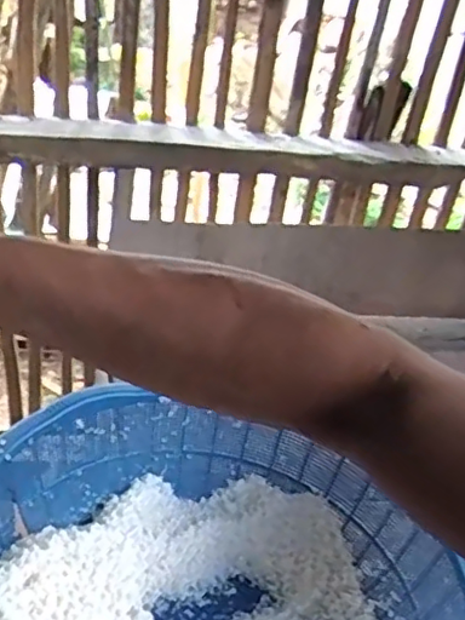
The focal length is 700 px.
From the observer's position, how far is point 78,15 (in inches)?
39.79

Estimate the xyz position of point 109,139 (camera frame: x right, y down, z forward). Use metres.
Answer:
(-0.179, -0.246, 1.020)

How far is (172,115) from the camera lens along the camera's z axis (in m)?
1.342

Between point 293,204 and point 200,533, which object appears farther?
point 293,204

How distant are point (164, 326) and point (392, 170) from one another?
3.007 feet

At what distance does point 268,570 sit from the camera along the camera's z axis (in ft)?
2.301

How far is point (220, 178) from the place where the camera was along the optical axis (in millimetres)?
1168

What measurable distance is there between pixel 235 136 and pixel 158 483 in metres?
0.588

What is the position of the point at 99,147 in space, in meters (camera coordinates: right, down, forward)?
(-0.195, -0.239, 1.032)

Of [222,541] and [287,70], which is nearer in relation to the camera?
[222,541]

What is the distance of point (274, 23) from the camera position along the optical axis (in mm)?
1076

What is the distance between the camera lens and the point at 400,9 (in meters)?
1.201

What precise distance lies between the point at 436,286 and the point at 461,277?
0.143 ft

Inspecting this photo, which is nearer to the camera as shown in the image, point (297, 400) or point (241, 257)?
point (297, 400)

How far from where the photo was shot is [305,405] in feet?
1.165

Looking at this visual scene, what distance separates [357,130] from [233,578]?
782 mm

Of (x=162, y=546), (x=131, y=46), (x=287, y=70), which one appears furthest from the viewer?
(x=287, y=70)

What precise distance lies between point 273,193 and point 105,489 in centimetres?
63.1

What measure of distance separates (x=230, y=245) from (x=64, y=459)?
1.803ft

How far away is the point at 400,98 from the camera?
1187 mm

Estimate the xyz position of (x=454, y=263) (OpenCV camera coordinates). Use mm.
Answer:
(374, -78, 1237)

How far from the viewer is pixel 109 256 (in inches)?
13.86

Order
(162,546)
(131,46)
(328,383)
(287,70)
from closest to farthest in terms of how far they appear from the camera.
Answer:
(328,383) < (162,546) < (131,46) < (287,70)
